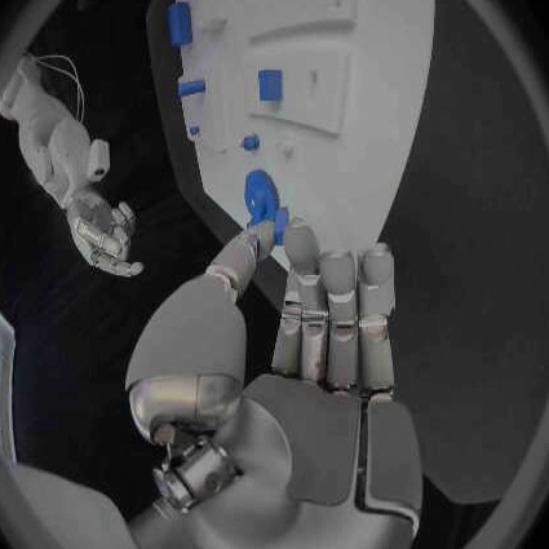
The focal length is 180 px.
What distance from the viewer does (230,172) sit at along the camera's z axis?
0.260m

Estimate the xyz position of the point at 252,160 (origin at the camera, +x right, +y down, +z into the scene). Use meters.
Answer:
(-0.027, -0.116, 0.206)

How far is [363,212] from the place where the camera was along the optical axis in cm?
13.4

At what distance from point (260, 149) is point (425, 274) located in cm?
19.7

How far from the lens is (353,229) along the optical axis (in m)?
0.150

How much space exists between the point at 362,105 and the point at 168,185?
4.687ft

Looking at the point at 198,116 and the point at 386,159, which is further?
the point at 198,116

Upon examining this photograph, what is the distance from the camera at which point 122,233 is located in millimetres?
226

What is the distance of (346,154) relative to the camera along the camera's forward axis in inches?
4.74

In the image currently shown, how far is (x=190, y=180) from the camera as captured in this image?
1.504ft

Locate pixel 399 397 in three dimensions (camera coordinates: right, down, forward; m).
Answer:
(0.179, 0.139, 0.190)

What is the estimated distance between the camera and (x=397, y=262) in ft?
0.436

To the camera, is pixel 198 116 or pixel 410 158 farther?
pixel 198 116

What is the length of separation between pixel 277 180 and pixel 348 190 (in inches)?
3.39

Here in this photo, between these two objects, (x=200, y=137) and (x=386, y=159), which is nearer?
(x=386, y=159)

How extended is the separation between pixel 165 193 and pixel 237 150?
4.179 feet

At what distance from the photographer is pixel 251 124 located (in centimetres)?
17.7
